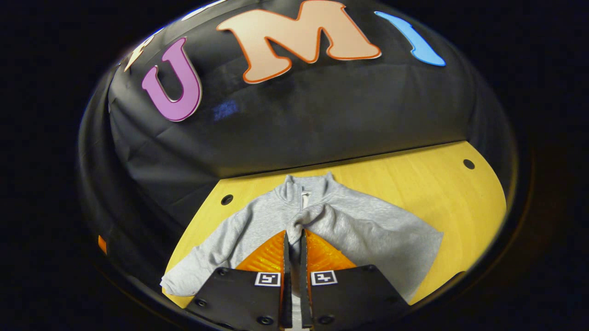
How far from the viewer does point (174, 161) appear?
1.559ft

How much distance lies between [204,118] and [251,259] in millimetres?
467

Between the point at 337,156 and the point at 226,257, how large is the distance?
1.499 ft

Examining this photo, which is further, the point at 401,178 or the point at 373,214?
the point at 401,178

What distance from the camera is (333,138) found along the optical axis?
0.416 metres

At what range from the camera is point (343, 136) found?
1.337 feet

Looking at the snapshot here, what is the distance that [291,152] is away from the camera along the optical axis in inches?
18.46

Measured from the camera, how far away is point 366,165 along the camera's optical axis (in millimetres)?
439

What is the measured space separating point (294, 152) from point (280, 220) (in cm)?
24.0

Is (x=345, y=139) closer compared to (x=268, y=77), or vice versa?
(x=268, y=77)

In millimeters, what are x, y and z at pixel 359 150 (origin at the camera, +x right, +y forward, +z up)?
(201, 431, 68)

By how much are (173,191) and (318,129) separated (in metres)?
0.771

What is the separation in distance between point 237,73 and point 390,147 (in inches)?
20.48

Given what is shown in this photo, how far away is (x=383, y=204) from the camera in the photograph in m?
0.273

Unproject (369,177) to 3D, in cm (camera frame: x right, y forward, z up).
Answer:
(21.7, 39.2, -2.8)

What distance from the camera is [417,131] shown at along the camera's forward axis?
338 mm

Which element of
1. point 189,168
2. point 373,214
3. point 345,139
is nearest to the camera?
point 373,214

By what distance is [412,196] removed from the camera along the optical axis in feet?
0.922

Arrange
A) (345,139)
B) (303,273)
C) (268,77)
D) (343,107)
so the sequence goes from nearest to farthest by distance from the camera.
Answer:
(303,273)
(268,77)
(343,107)
(345,139)

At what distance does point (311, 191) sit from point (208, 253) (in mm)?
348

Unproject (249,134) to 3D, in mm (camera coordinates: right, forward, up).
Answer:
(-140, 427, 123)

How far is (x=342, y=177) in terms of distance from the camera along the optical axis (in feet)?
1.423

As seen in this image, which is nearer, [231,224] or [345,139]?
[231,224]
